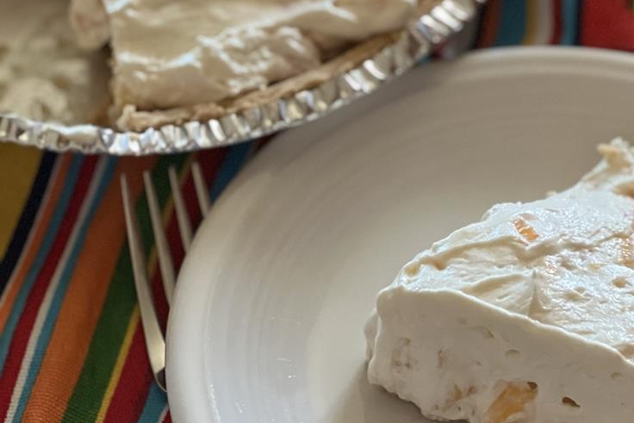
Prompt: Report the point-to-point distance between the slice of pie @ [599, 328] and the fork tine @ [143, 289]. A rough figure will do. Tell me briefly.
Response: As the crow flies, the slice of pie @ [599, 328] to the fork tine @ [143, 289] is 126 mm.

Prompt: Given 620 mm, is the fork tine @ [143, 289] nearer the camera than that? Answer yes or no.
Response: yes

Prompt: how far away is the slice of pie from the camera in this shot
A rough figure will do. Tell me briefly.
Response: In camera coordinates, the slice of pie has a depth of 431 mm.

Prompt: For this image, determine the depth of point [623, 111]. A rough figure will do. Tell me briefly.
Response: The distance from the camera to point [623, 111] is 512 mm.

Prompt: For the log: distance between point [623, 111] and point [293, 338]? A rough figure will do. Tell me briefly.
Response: The actual distance between point [623, 111] and point [293, 338] is close to 113 mm.

